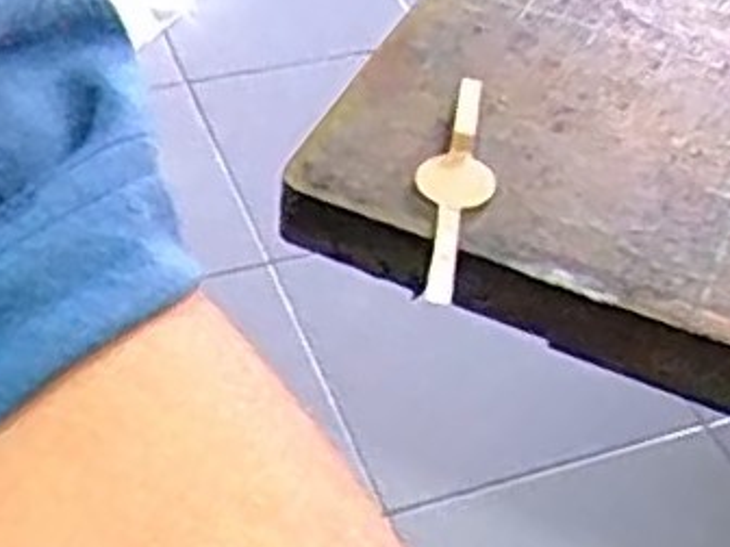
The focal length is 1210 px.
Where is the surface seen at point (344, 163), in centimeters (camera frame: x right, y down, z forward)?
(-0.5, -2.6, 28.6)

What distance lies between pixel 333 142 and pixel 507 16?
7.9cm

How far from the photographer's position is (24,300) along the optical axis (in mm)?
144

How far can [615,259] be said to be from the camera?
27.0 cm

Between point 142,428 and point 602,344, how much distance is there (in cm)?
15.3

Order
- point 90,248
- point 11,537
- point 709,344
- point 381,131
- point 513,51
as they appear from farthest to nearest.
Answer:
point 513,51 > point 381,131 > point 709,344 > point 90,248 > point 11,537

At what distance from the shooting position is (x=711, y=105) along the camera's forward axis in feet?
1.044

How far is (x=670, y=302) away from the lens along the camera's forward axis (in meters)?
0.262

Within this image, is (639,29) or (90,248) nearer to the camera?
(90,248)

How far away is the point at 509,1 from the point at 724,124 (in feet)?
0.237

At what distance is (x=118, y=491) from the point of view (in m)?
0.135

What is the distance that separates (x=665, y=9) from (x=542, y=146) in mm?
78

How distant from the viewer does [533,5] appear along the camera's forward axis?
0.344 m

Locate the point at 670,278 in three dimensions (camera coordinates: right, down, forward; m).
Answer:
(0.067, 0.001, 0.269)

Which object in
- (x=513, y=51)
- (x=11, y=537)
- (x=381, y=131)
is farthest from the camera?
(x=513, y=51)

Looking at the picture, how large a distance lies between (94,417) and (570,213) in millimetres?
164

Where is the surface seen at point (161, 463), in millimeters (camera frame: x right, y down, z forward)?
(-23, 22, 139)

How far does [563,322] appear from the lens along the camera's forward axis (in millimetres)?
270

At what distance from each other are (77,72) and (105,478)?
69mm

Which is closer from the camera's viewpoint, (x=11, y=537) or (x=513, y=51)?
(x=11, y=537)

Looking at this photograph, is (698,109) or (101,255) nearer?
(101,255)

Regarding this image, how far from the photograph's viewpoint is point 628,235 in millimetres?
275

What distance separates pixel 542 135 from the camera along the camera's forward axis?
0.985 ft
